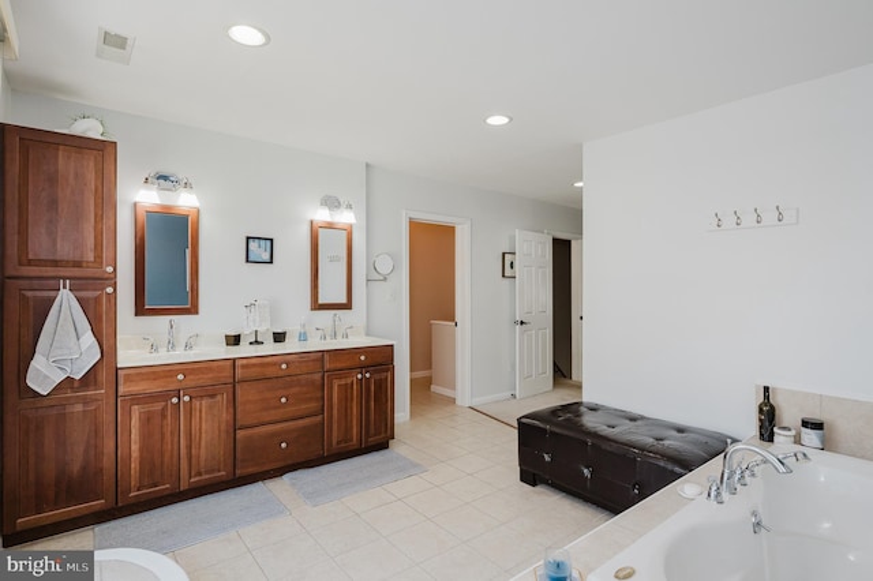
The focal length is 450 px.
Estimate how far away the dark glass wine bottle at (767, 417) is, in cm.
253.1
